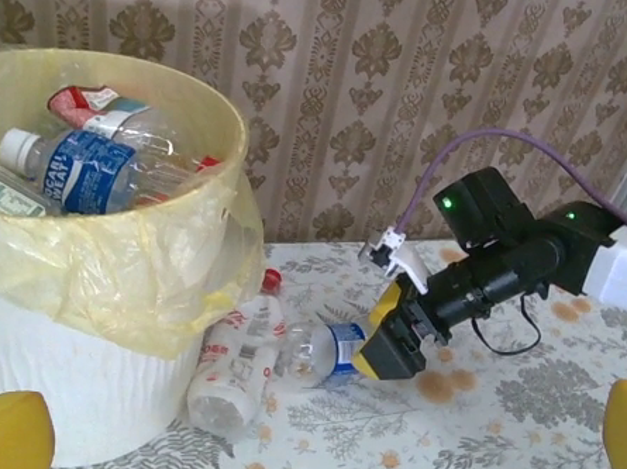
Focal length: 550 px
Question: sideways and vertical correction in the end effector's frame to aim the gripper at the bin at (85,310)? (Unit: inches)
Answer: Left by 5.5 inches, then down by 4.9 inches

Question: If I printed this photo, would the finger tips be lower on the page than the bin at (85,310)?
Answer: Yes

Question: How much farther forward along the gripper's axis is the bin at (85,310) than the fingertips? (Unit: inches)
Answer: Roughly 7.9 inches

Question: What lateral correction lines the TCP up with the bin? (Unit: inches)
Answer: Left by 5.5 inches

